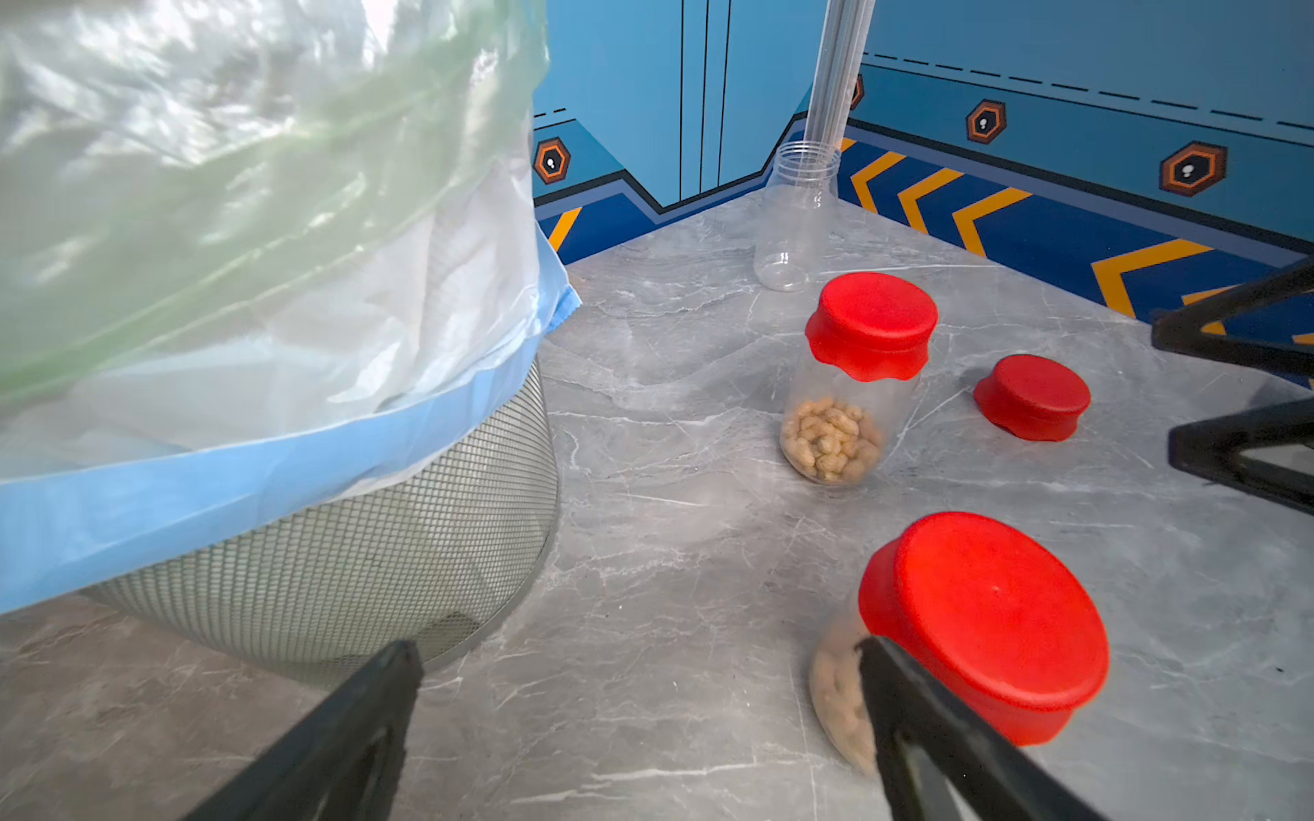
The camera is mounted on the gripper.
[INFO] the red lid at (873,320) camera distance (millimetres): 262
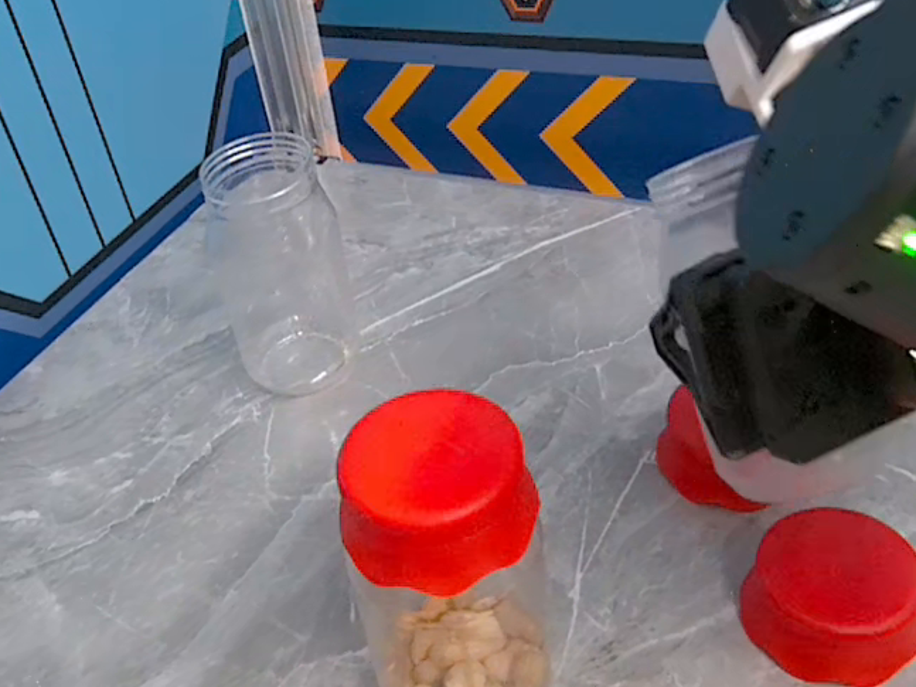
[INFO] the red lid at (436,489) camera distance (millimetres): 315
